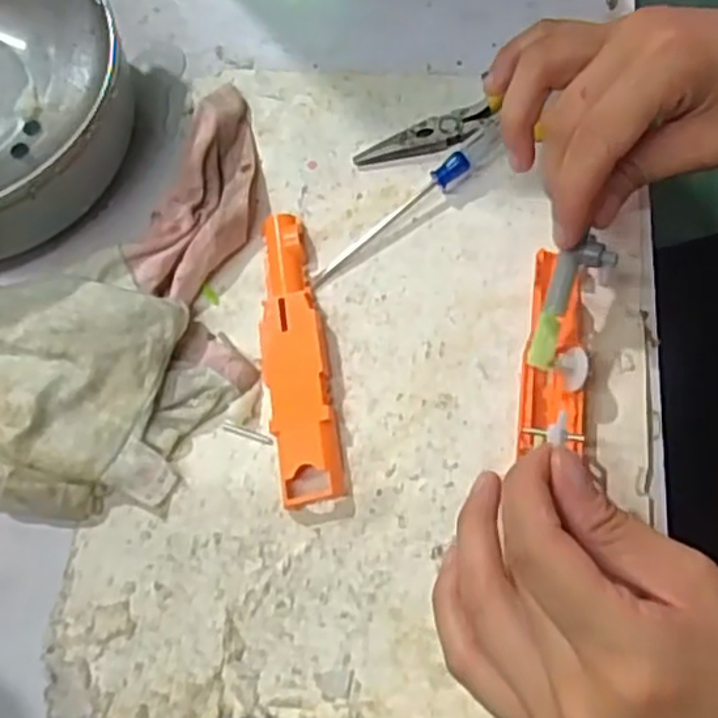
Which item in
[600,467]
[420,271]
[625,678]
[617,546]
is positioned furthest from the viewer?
[420,271]

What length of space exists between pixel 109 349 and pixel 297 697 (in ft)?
0.461

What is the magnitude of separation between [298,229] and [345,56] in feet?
0.314

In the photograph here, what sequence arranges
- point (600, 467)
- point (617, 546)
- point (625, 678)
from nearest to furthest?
point (625, 678) → point (617, 546) → point (600, 467)

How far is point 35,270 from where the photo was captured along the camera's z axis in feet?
1.205

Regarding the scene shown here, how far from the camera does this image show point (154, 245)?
1.119 ft

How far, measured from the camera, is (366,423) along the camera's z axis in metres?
0.322

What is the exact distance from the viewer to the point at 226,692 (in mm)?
302

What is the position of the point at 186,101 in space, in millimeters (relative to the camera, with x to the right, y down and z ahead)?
(-81, -123, 380)

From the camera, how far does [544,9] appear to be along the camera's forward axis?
364 millimetres

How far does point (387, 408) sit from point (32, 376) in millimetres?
135

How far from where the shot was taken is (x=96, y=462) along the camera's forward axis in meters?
0.325

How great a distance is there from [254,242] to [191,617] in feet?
0.475

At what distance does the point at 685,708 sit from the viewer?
216 millimetres

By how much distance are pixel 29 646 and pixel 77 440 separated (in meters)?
0.071

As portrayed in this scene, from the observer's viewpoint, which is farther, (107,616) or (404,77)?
(404,77)

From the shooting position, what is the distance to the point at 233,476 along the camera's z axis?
0.327 m

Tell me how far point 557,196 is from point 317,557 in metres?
0.156

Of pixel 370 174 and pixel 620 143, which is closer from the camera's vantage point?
pixel 620 143

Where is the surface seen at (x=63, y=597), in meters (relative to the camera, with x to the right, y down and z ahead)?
(-0.103, 0.082, 0.325)

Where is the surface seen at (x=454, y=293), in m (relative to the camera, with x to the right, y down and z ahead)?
(0.040, -0.028, 0.331)

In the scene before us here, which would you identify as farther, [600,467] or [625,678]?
[600,467]

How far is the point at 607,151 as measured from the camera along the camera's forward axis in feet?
0.856
